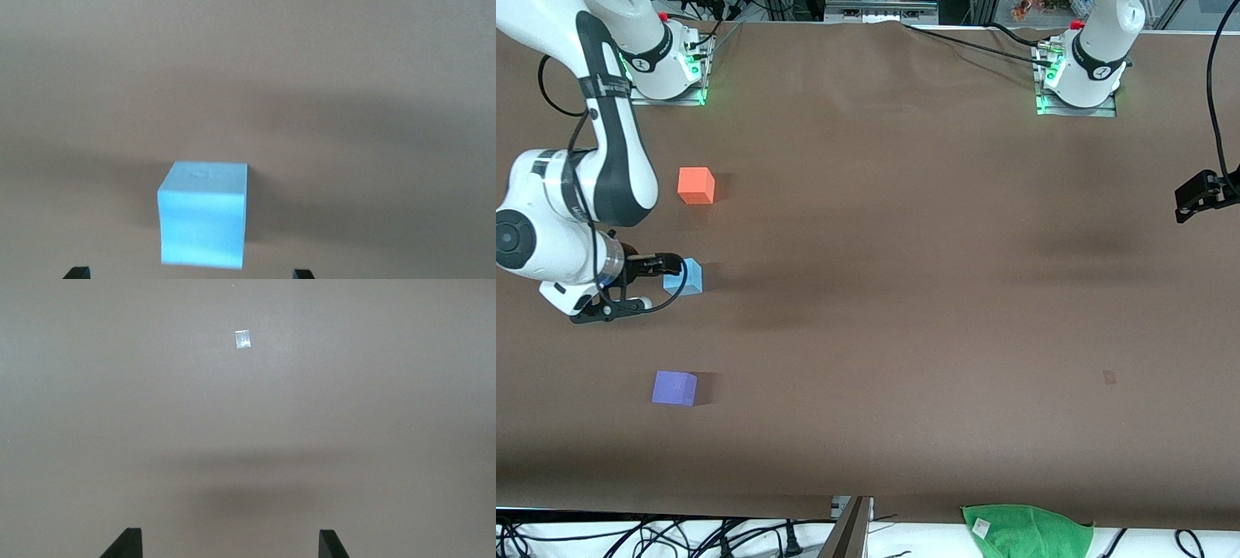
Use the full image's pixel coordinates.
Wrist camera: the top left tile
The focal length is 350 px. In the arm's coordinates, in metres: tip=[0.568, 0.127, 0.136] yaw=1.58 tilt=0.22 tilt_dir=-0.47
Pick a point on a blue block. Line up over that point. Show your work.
Blue block: pixel (204, 215)
Where the gripper would land: (213, 201)
Error right in the image: about -0.006 m
Error up in the image: about -0.011 m
Image right, in the arm's axes = (cos(yaw), sin(yaw)) = (cos(1.58), sin(1.58)) = (-0.009, 1.000)
Image up, in the arm's axes = (-sin(yaw), cos(yaw)) = (-1.000, -0.009)
Move = error right * image right + error up * image up = -0.006 * (-0.009, 1.000) + (-0.011) * (-1.000, -0.009) = (0.011, -0.006) m
Goal = tip + move = (0.568, 0.127) + (0.011, -0.006) = (0.579, 0.121) m
Distance to move = sqrt(0.011^2 + (-0.006)^2) = 0.013 m
Lined up already (within 0.02 m)? 0.013 < 0.02, so yes
